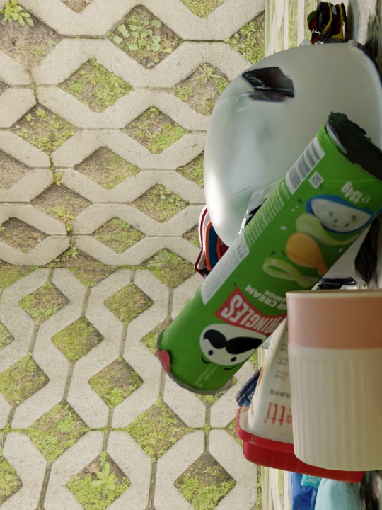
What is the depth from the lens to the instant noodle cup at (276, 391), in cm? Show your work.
Edge pixels: (281, 323), (360, 481)
Actual size parallel to the image plane ≈ 14.9 cm
Apparent size = √((360 - 281)² + (481 - 323)²) = 177 px
Focal length ≈ 650 px
Depth = focal length × actual size / apparent size = 650 × 14.9 / 177 = 54.7 cm
